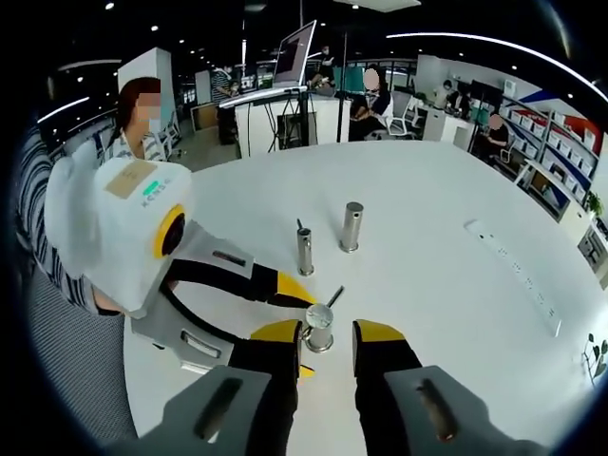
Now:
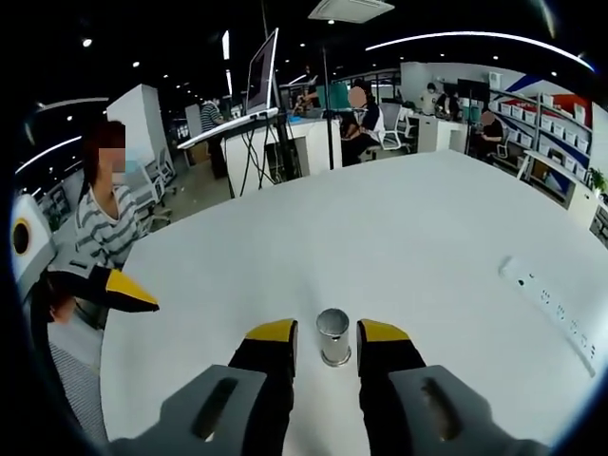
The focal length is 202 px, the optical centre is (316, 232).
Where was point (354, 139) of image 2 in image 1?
[362, 120]
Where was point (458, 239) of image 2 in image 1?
[436, 201]
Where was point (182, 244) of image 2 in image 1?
[222, 182]
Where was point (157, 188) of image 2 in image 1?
[165, 148]
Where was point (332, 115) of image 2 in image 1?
[345, 96]
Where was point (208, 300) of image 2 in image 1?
[254, 215]
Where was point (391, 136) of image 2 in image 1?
[398, 123]
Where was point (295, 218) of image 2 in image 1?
[318, 171]
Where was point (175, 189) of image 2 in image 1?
[180, 151]
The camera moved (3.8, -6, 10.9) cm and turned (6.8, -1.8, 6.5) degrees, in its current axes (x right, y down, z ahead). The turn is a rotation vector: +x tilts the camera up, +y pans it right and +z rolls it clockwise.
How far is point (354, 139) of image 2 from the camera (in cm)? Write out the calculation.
Same point in image 1: (362, 120)
Lens distortion: too large to triangulate
Estimated depth ≈ 203.0 cm
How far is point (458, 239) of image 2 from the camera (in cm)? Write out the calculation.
Same point in image 1: (436, 201)
Lens distortion: too large to triangulate
Estimated depth ≈ 24.4 cm
